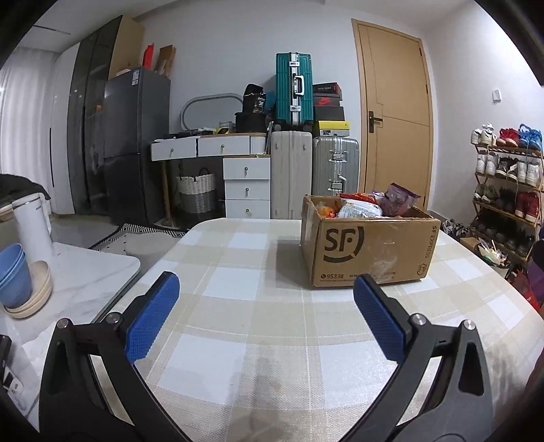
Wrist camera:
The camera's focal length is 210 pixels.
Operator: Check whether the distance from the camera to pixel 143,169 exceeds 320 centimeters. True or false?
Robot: False.
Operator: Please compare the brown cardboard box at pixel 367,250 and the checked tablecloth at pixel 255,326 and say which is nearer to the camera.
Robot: The checked tablecloth.
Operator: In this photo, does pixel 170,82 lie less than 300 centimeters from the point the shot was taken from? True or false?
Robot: True.
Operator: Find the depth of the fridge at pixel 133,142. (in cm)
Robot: ~130.1 centimeters.
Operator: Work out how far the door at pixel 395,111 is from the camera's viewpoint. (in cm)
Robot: ~167.1 centimeters.
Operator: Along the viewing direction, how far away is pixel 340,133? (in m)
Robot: ~1.424 meters.
